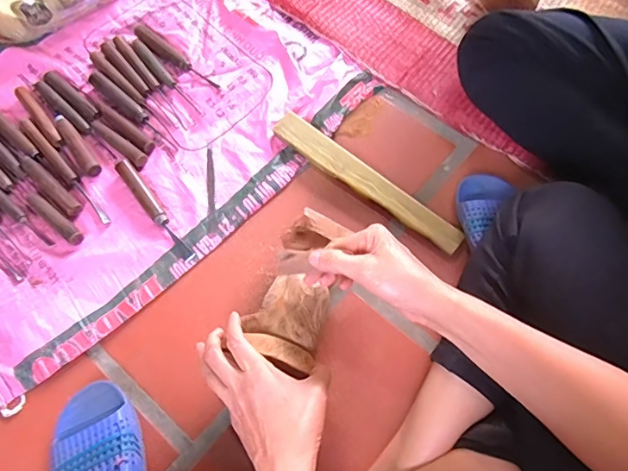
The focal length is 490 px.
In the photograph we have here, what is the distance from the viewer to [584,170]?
57.4 cm

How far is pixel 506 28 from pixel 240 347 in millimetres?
481

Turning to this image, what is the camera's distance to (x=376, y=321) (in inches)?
22.13

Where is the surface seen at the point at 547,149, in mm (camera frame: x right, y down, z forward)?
(287, -106, 602)

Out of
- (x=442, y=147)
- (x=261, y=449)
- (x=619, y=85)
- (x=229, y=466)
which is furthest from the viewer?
(x=442, y=147)

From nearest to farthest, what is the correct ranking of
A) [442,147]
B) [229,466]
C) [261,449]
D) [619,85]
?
1. [261,449]
2. [229,466]
3. [619,85]
4. [442,147]

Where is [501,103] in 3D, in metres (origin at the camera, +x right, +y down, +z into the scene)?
(0.235, -0.166, 0.611)

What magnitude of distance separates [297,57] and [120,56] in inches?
10.44

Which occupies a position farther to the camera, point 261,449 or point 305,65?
point 305,65

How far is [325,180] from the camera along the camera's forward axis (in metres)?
0.653

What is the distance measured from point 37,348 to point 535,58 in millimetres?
667

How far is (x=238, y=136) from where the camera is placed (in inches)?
26.63

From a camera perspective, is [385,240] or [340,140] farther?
[340,140]

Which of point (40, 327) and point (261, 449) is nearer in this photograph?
point (261, 449)

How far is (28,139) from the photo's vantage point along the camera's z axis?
0.678 meters

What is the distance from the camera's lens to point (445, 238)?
23.35 inches

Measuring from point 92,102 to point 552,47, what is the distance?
611mm

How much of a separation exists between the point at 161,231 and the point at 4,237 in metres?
0.205

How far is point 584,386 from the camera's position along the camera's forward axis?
0.380 m

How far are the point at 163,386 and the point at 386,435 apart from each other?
0.254 meters

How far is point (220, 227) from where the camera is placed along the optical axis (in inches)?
24.57

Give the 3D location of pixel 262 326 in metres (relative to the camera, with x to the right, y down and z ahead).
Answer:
(-0.051, 0.090, 0.484)

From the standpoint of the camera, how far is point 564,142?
57.8cm
